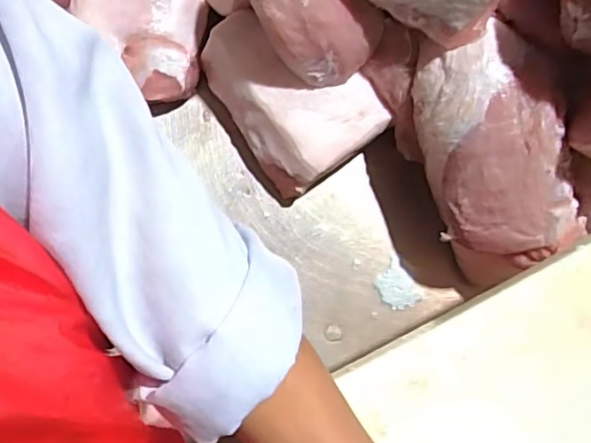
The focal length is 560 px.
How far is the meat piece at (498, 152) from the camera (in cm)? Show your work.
Edges: (425, 40), (484, 287)
True span ≈ 22.2 cm
Span in pixels = sqrt((484 - 425)^2 + (287 - 40)^2) = 254 px
Distance from the camera = focal length * true span / span in pixels = 560 * 22.2 / 254 = 48.9 cm
